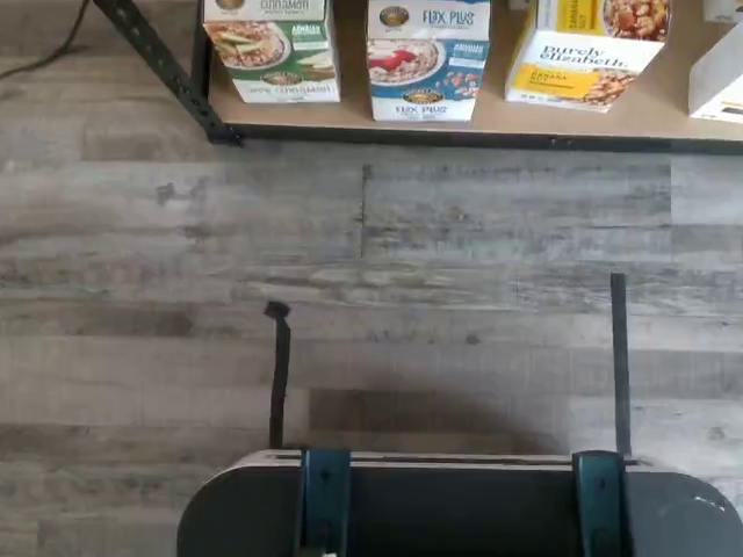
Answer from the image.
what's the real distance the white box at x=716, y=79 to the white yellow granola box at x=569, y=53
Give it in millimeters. Just about 222 mm.
